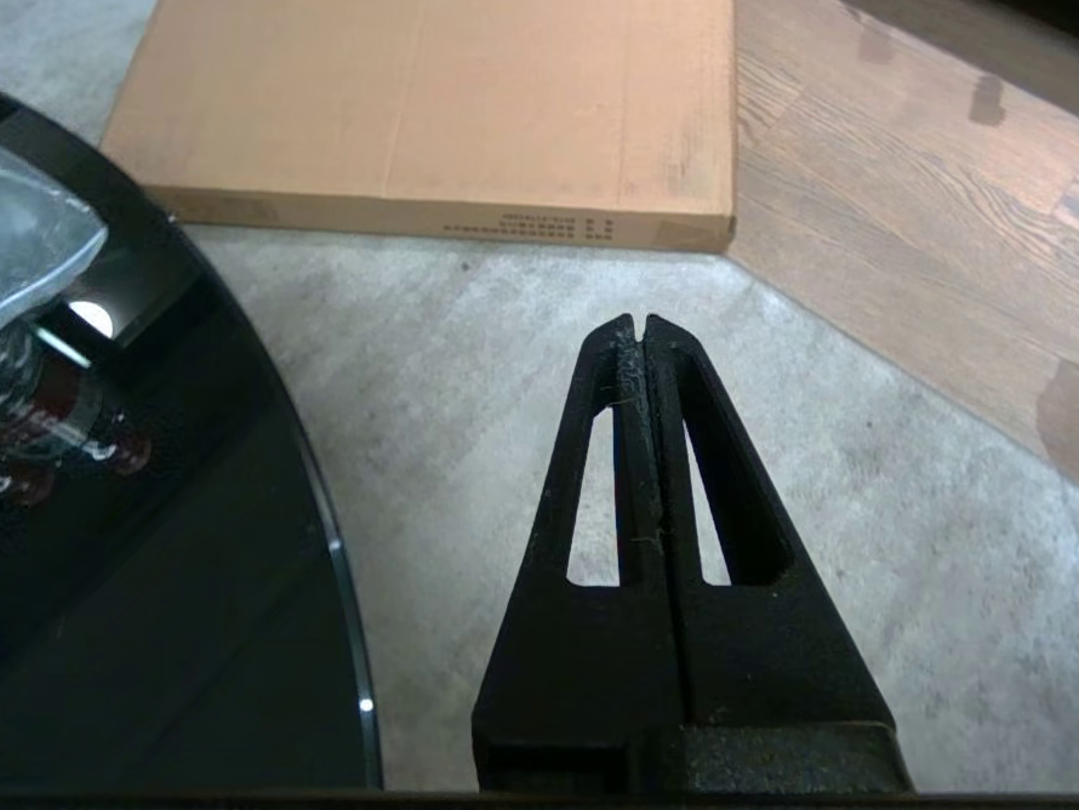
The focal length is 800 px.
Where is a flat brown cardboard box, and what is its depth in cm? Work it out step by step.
Pixel: (438, 69)
Edges: (119, 92), (735, 95)
Apparent span = √((735 - 119)² + (95 - 92)²) = 616 px
Physical span ≈ 70.1 cm
Distance from the camera = focal length × physical span / apparent span = 800 × 70.1 / 616 = 91.0 cm
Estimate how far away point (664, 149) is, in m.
0.866
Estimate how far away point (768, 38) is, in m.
1.030
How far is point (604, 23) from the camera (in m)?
0.937
